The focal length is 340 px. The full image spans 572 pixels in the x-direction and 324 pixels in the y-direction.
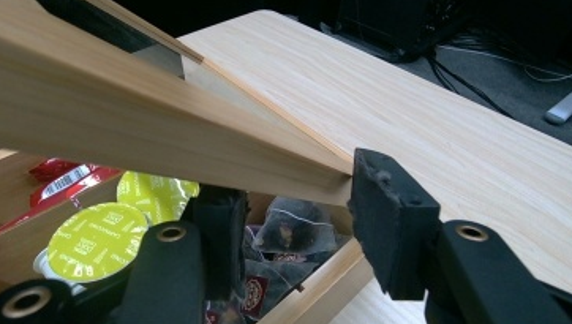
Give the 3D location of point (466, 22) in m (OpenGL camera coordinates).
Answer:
(1.026, 0.792, -1.969)

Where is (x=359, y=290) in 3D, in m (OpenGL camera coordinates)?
(0.053, -0.092, -0.252)

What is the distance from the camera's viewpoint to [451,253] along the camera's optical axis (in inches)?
2.56

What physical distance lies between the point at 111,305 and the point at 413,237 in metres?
0.06

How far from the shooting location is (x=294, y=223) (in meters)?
0.22

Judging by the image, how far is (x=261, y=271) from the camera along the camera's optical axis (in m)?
0.19

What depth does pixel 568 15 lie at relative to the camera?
4.710ft

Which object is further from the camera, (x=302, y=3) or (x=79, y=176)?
(x=302, y=3)

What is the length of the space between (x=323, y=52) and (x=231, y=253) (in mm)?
474

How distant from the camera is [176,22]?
134.0cm

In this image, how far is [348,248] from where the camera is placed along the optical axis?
0.20 meters

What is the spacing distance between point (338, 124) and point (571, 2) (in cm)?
161.1

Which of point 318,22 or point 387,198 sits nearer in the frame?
point 387,198

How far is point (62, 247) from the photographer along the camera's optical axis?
18.2cm

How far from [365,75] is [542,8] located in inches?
62.72

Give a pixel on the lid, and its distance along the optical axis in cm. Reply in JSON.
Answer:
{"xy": [131, 113], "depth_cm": 5.0}

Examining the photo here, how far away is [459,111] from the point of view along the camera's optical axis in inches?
16.68
